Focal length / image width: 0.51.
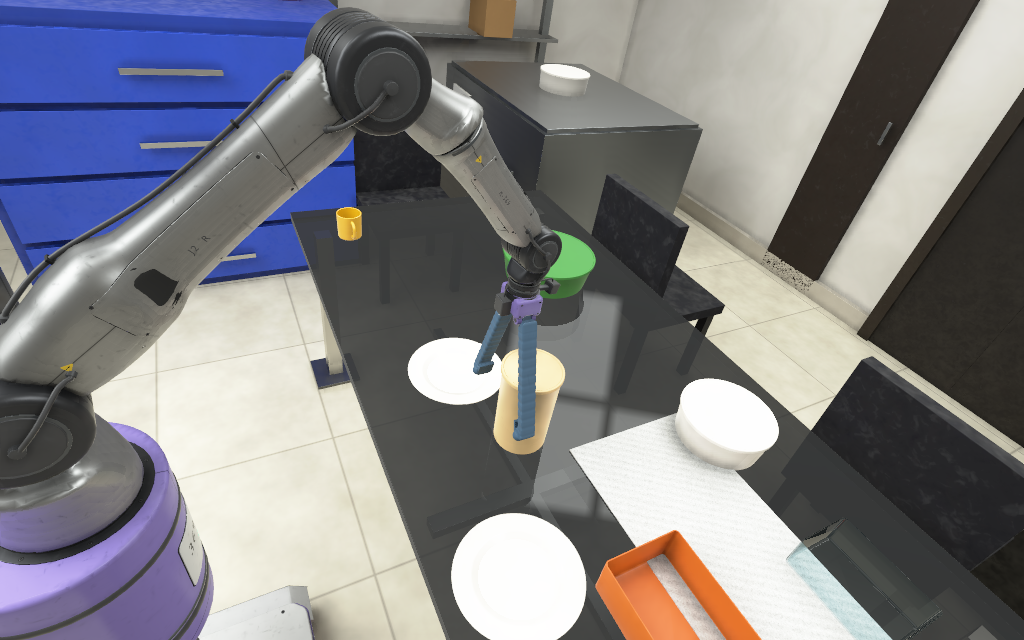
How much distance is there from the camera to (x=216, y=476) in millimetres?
1939

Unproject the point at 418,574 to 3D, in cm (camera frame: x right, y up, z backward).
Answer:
(-30.6, -83.4, -176.0)

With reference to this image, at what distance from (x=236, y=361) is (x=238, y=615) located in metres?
1.212

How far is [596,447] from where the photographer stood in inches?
51.90

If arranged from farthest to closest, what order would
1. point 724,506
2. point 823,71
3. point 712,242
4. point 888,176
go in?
point 712,242, point 823,71, point 888,176, point 724,506

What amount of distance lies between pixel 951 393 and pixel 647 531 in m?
2.698

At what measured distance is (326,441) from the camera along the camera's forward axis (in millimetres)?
2123

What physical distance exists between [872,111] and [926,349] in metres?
1.350

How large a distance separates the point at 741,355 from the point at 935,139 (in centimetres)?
147.7

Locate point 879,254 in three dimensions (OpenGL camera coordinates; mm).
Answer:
(2139, 381, -3125)

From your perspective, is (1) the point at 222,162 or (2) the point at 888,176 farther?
(2) the point at 888,176

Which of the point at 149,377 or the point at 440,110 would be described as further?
the point at 149,377

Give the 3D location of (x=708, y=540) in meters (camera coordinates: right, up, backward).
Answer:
(0.423, -0.475, -1.157)

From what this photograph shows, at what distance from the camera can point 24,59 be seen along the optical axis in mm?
1956

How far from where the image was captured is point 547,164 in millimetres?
2581

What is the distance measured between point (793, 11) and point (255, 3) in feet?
10.061

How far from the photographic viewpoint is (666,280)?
2.148 meters

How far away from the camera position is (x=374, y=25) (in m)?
0.578

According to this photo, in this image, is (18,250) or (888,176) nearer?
(18,250)

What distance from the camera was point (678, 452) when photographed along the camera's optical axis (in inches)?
52.81

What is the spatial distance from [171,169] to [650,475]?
7.828 ft

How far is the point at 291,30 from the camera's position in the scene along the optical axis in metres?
2.296

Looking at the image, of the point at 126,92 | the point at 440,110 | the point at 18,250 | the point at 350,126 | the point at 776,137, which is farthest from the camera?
the point at 776,137
